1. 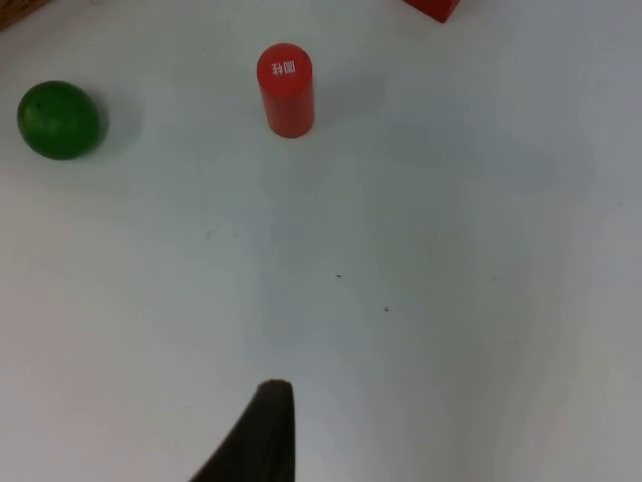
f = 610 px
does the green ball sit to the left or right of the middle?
left
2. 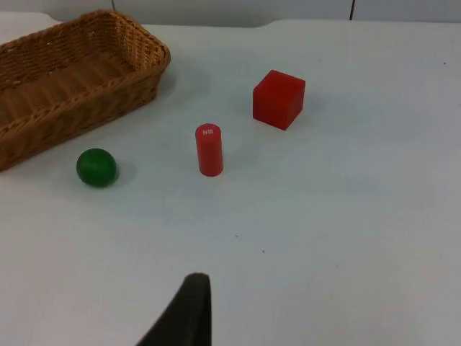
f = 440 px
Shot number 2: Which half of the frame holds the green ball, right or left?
left
